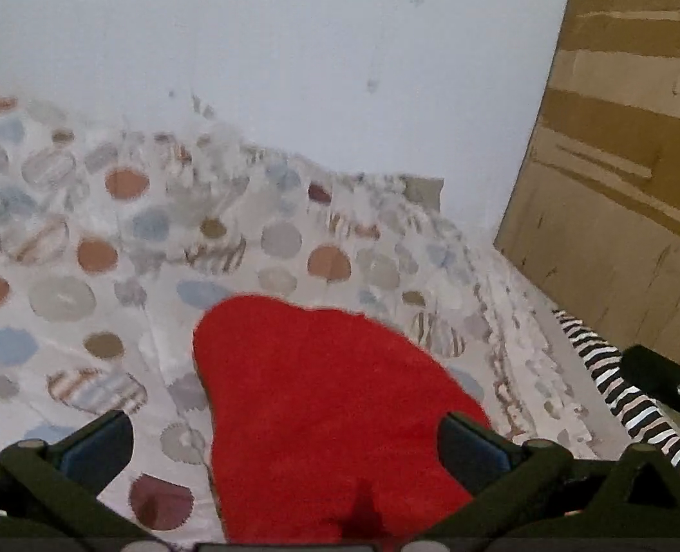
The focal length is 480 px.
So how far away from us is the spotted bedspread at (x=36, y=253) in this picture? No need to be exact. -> 44 cm from the camera.
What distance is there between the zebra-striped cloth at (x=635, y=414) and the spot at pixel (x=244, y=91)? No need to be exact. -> About 134 cm.
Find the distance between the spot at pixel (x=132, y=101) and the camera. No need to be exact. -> Depth: 134 cm.
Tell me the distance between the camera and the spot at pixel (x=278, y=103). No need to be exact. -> The depth is 143 cm.
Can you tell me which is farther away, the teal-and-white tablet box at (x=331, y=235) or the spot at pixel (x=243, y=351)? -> I can't answer that: there isn't a teal-and-white tablet box in the photo.
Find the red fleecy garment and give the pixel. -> (x=326, y=414)
